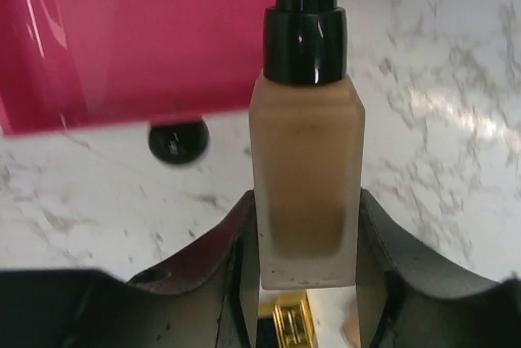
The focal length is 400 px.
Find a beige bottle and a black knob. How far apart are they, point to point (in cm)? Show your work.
Beige bottle: at (306, 113), depth ≈ 10.9 cm
Black knob: at (179, 144), depth ≈ 20.0 cm
Gap across the image ≈ 6.6 cm
Depth gap = 20.0 − 10.9 = 9.1 cm
Distance = √(gap across the image² + depth gap²) = √(6.6² + 9.1²) = 11.2 cm
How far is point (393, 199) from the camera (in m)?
0.315
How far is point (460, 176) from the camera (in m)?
0.309
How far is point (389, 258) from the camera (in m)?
0.087
